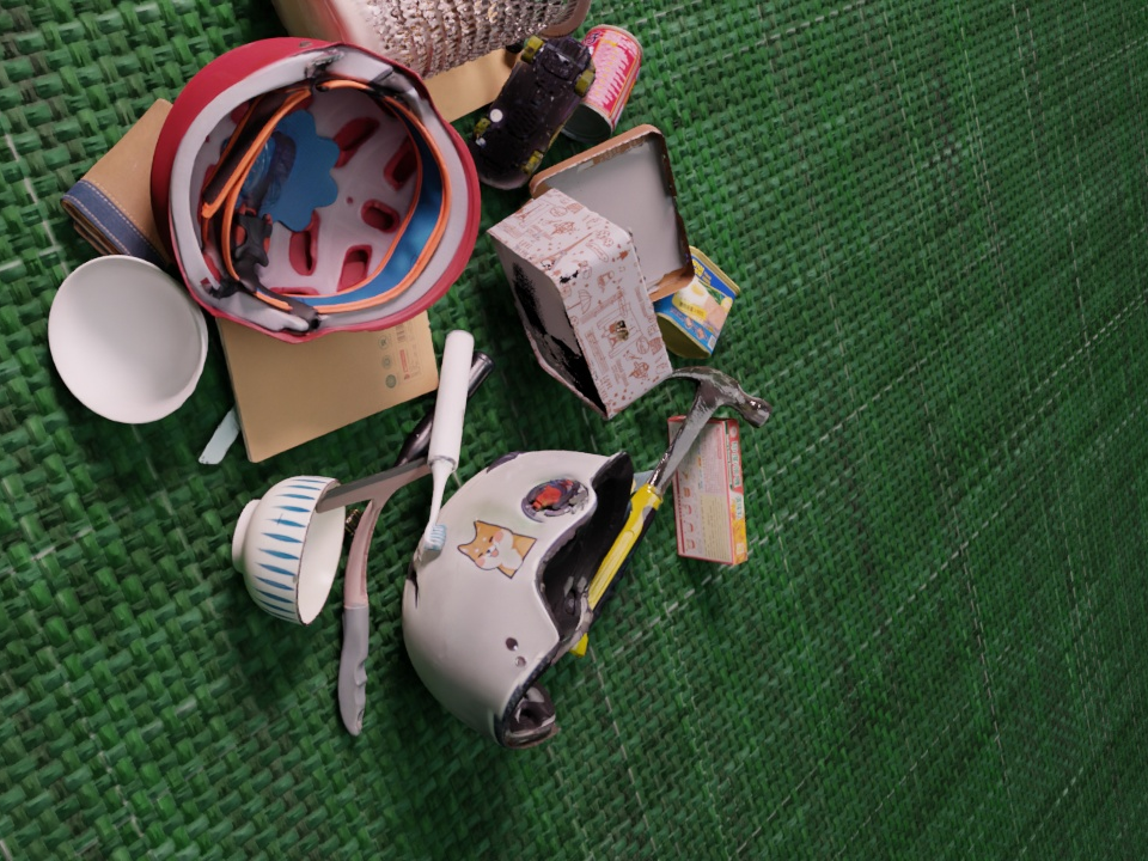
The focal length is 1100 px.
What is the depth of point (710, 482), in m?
1.168
